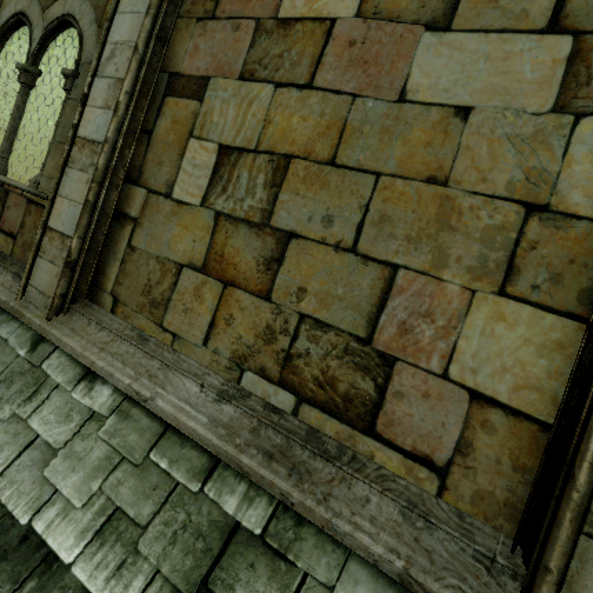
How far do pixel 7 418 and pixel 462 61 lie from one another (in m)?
3.85

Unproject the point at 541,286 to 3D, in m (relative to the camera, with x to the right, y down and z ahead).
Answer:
(1.22, -0.06, 2.27)

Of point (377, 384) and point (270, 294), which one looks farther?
point (270, 294)

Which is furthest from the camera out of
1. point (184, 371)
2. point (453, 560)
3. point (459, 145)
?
point (184, 371)

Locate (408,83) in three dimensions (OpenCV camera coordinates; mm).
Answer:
(688, -1314, 2617)

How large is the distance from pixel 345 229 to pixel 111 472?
2.10m

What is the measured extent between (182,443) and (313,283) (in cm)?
129

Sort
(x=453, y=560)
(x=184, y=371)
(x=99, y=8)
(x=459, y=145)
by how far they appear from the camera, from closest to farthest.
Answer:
(x=453, y=560)
(x=459, y=145)
(x=184, y=371)
(x=99, y=8)

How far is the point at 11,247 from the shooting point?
439 centimetres

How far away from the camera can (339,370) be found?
107 inches

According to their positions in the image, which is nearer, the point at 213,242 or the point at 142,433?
the point at 142,433

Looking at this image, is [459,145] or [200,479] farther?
[200,479]

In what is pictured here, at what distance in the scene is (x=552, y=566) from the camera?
2.06 meters

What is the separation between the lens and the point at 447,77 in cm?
252

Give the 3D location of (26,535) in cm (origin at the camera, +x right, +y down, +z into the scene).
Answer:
(-158, 138, 267)

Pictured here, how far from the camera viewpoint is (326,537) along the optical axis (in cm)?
241

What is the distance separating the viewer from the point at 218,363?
313 centimetres

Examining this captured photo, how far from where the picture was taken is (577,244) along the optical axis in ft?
7.25

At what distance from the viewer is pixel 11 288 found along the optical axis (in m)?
4.07

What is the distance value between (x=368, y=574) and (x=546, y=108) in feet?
8.23

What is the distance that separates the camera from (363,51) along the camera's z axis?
2.76m

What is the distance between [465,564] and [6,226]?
487 centimetres

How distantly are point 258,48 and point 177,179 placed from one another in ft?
3.88
